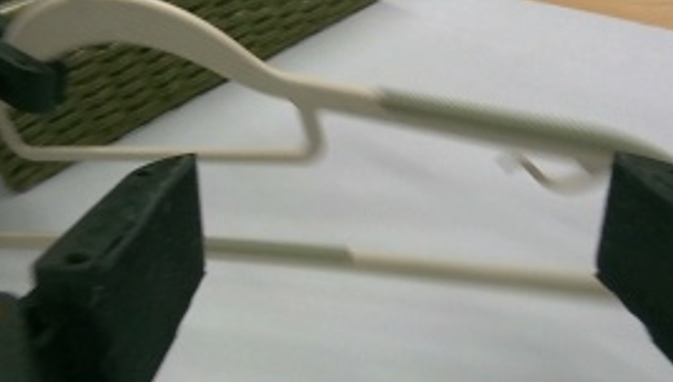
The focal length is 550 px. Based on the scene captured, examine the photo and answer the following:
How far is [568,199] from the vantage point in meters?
0.29

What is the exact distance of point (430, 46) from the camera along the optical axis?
0.45 metres

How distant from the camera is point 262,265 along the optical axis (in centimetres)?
30.6

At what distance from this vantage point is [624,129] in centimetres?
32.1

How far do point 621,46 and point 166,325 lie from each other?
0.40 metres

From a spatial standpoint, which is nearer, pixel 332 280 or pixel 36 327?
pixel 36 327

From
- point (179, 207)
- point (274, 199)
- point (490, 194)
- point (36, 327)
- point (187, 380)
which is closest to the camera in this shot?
point (36, 327)

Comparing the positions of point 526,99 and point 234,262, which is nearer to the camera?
point 234,262

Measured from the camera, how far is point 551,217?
285 millimetres

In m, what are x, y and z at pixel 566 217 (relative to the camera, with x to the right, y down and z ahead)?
(0.120, 0.014, 0.282)

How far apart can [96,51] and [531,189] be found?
0.32 metres

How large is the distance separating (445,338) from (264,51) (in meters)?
0.33

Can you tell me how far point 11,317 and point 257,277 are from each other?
237 millimetres

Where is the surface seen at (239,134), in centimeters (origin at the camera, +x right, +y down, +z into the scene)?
(-7.2, -4.3, 41.2)

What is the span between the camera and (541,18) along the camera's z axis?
0.44 meters

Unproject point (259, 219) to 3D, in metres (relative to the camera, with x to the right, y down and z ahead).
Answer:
(-0.046, 0.017, 0.334)

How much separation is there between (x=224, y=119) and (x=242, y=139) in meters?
0.04

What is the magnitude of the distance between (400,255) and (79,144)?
0.28m

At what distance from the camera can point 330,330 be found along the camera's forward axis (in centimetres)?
26.4

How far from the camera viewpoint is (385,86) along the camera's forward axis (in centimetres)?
41.8

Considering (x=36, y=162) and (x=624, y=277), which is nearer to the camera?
(x=624, y=277)

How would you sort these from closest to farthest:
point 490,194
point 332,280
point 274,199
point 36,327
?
1. point 36,327
2. point 332,280
3. point 490,194
4. point 274,199

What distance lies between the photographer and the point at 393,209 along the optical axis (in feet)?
1.03
